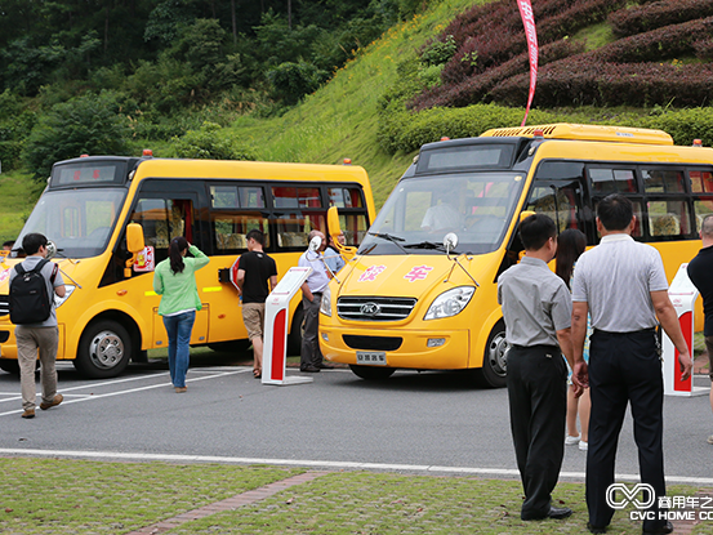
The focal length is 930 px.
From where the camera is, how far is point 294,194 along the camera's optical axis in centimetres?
1544

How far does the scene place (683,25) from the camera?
936 inches

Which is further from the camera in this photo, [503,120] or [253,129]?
[253,129]

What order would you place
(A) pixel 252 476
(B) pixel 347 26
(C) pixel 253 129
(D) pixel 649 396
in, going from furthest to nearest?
(B) pixel 347 26 > (C) pixel 253 129 > (A) pixel 252 476 > (D) pixel 649 396

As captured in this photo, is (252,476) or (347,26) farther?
(347,26)

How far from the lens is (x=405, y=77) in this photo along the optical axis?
3116 centimetres

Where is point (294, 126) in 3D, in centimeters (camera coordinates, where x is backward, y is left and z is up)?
(-3644, 243, 551)

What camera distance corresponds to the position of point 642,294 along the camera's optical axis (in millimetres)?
5196

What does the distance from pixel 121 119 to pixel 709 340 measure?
38.4m

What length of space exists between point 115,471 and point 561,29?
23913 millimetres

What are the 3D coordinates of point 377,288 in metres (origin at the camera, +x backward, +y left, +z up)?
(-11.05, -0.25, -0.25)

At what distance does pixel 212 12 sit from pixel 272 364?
205 feet

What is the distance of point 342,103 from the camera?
3519cm

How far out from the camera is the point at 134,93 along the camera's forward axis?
209 ft

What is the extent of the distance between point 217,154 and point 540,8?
11.6 metres

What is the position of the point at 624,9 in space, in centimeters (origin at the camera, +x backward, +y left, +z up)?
(-2627, -758, 728)

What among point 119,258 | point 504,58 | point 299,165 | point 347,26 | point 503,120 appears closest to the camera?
point 119,258

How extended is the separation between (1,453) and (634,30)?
72.3 ft

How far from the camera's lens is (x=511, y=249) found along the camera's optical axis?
441 inches

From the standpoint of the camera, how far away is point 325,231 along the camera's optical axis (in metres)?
15.9

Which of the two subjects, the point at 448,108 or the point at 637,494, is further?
the point at 448,108

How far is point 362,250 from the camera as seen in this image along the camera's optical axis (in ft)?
39.4

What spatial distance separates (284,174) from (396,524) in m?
10.5
